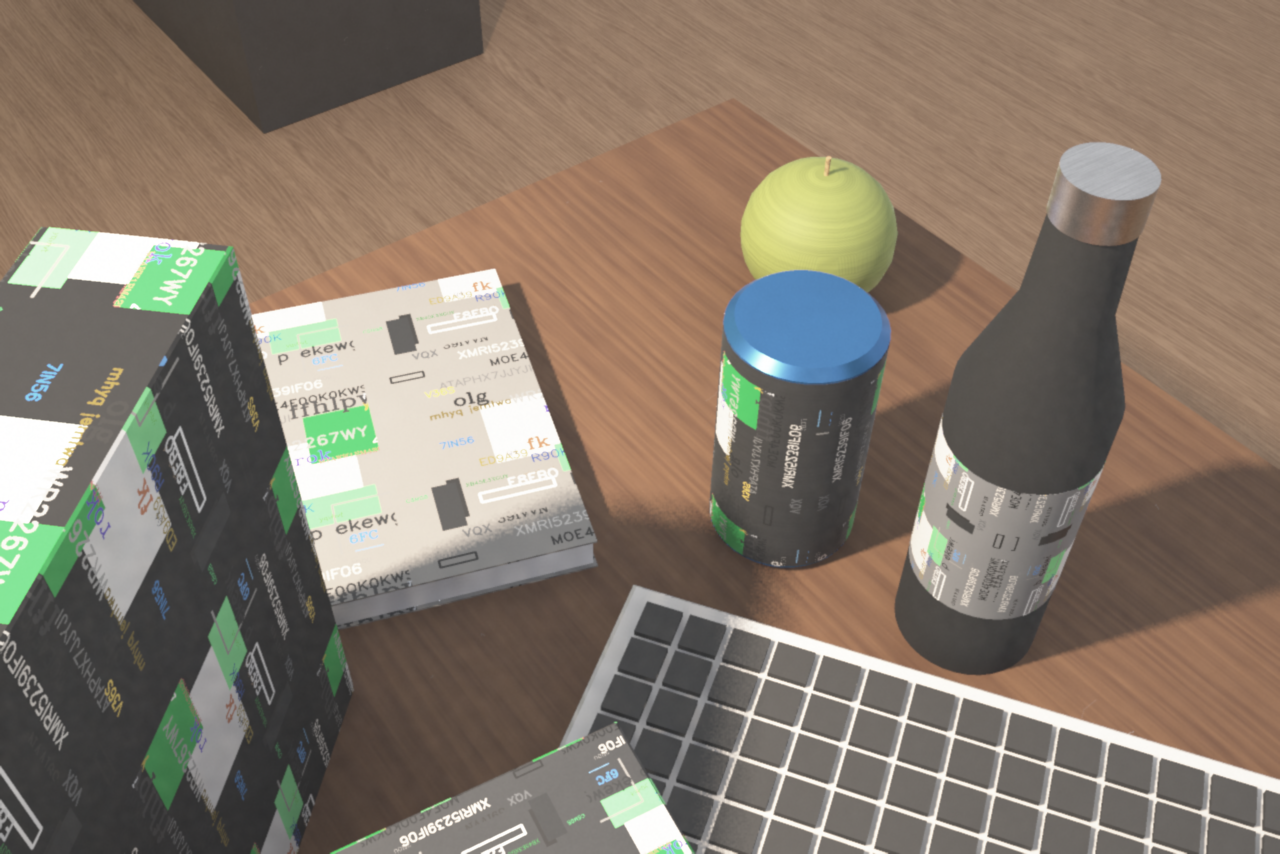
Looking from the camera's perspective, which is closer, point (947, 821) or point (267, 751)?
point (267, 751)

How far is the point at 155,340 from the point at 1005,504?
290 mm

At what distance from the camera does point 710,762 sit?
1.612 ft

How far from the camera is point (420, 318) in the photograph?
0.66 metres

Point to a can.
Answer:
(795, 414)

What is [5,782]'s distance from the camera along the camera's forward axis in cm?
27.9

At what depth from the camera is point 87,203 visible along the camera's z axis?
6.893ft

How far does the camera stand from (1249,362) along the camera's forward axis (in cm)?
187.0

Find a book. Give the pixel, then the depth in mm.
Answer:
[422, 447], 600 mm

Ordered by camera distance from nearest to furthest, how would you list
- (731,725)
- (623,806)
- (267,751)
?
(623,806) < (267,751) < (731,725)

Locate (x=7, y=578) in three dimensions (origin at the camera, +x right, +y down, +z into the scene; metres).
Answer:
(-0.138, 0.033, 0.283)

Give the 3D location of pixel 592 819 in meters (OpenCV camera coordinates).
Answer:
(-0.011, 0.093, 0.306)

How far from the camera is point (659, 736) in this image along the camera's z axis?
499mm

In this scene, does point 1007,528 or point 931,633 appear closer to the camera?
point 1007,528

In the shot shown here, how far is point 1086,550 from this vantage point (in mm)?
586

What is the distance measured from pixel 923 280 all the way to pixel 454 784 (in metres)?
0.38

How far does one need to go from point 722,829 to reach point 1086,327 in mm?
219

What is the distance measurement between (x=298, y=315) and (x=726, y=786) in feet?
1.09

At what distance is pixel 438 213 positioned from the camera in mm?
2093
